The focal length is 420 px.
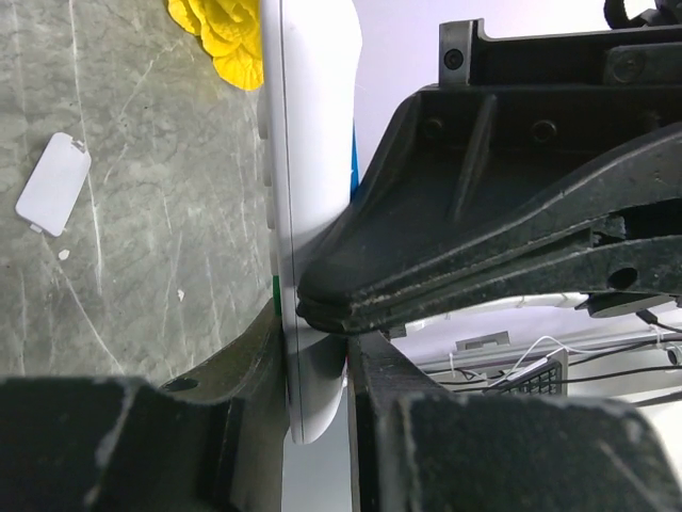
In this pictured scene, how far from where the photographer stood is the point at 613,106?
103 millimetres

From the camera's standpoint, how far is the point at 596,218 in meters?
0.092

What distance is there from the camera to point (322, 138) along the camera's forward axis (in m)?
0.080

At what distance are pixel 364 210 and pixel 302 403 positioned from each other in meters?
0.060

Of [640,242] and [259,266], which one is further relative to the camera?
[259,266]

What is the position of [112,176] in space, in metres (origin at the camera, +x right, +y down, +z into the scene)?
(-0.157, -0.057, 0.287)

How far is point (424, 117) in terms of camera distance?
0.123 metres

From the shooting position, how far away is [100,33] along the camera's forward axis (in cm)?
30.6

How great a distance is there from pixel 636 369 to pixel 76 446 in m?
0.928

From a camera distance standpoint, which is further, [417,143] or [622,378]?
[622,378]

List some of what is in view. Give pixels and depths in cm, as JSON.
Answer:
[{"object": "remote", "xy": [313, 204], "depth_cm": 8.7}]

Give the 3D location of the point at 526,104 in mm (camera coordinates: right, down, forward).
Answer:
(50, -41, 111)

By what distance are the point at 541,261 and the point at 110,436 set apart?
3.48 inches

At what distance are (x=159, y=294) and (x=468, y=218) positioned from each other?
0.277m

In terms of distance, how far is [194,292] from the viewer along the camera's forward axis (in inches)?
13.92

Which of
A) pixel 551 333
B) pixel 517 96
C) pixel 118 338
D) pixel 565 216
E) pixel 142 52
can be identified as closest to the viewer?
pixel 565 216

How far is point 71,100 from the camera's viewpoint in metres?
0.265

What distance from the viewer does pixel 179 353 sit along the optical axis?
31.6 centimetres
